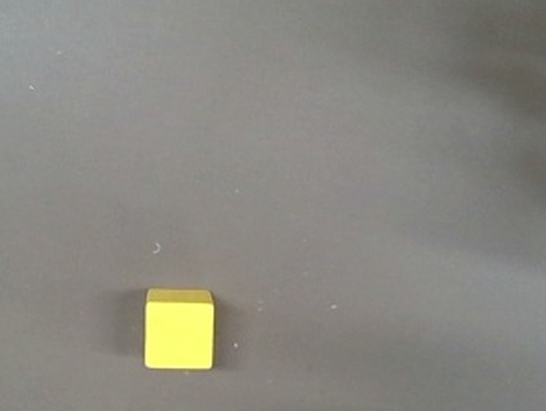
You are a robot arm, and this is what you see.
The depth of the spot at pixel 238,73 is 21.9 inches.
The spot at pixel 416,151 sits 22.8 inches from the camera.
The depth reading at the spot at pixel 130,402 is 22.6 inches.
